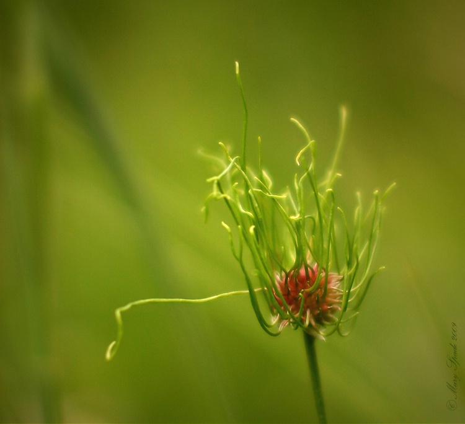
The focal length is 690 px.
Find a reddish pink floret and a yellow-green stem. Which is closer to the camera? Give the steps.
Reddish pink floret: at (311, 300), depth ≈ 22.1 cm
Yellow-green stem: at (315, 377), depth ≈ 20.0 cm
Comparison: 20.0 < 22.1
Closer: yellow-green stem
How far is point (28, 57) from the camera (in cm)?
28.7
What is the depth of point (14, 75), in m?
0.298
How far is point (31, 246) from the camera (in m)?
0.255
